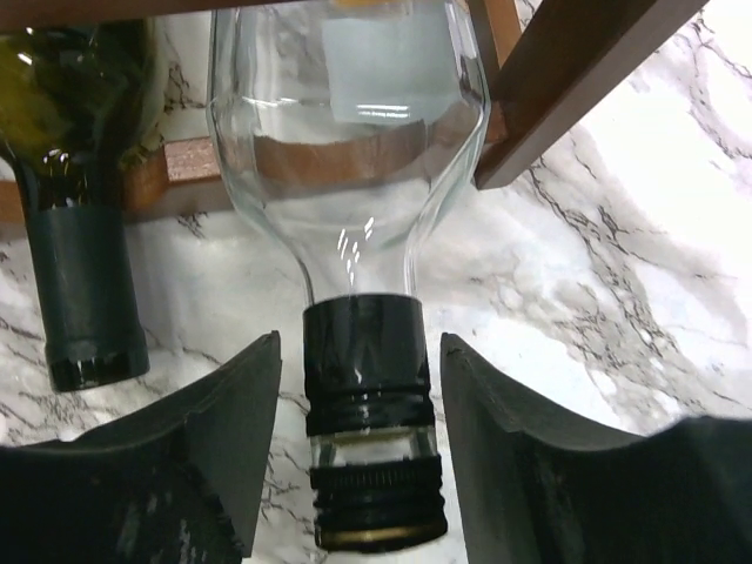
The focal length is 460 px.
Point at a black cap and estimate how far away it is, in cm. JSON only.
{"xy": [95, 347], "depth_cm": 14.6}
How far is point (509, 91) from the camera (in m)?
0.151
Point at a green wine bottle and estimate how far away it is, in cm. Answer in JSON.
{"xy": [82, 94], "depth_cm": 14.4}
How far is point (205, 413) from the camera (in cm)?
8.5
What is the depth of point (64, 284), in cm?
14.4
